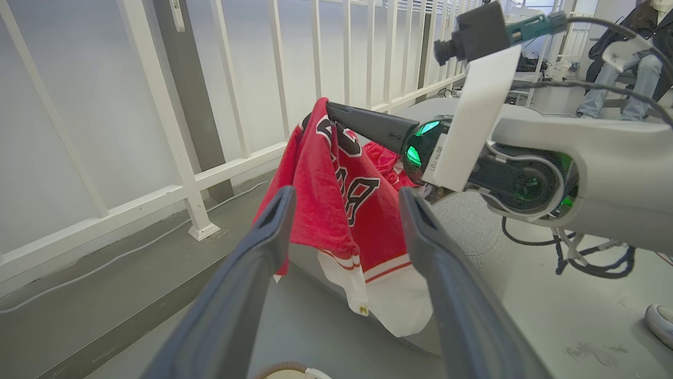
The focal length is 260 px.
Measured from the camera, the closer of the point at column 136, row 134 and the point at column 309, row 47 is the point at column 136, row 134.
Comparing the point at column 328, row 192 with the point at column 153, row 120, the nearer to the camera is the point at column 328, row 192.
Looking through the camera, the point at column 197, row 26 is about 30.9 inches away.
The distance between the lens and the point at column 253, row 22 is 37.1 inches.
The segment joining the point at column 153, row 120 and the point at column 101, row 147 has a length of 6.3 inches.
